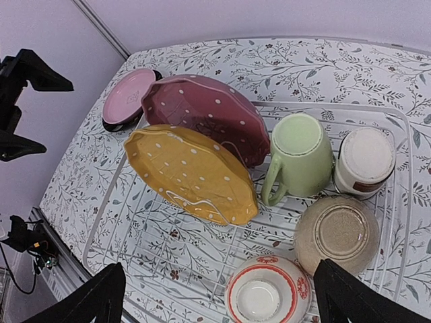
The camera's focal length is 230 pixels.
Q1. side-to-side offset of the small grey-white cup near [365, 160] from fingertips
(Unit: inches)
A1. 6.1 inches to the right

Q2. Along the tool's pointing axis, how far past the tip is the small grey-white cup near [365, 160] in inches?
A2. 4.9 inches

